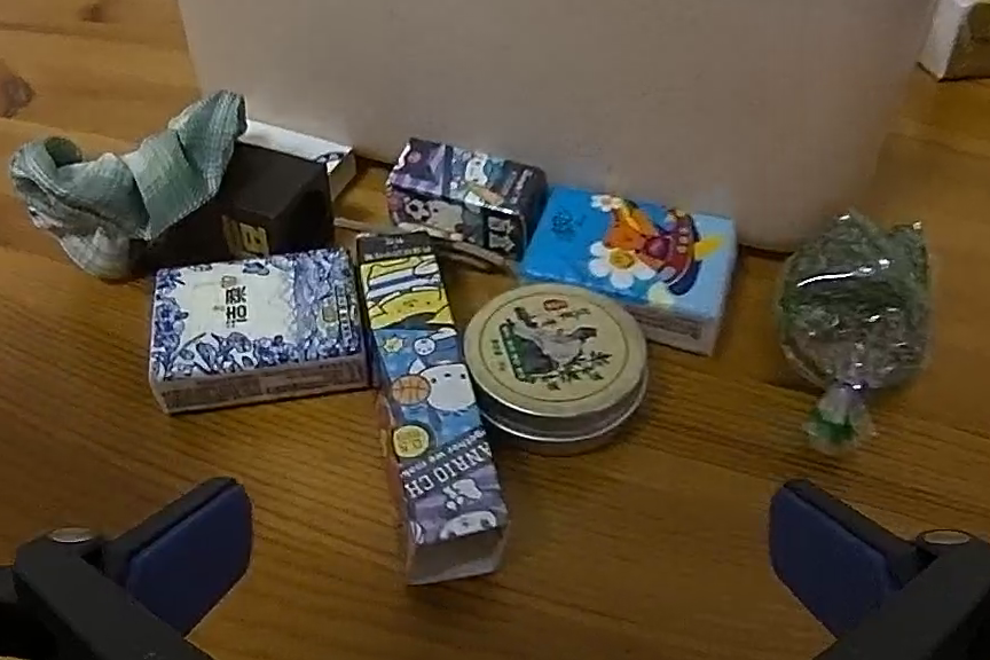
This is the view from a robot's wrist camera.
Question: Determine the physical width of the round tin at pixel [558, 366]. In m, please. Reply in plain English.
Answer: The breadth of the round tin at pixel [558, 366] is about 0.049 metres.

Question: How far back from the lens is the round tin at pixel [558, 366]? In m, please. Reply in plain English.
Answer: From the viewpoint of this photo, the round tin at pixel [558, 366] is 0.237 metres away.

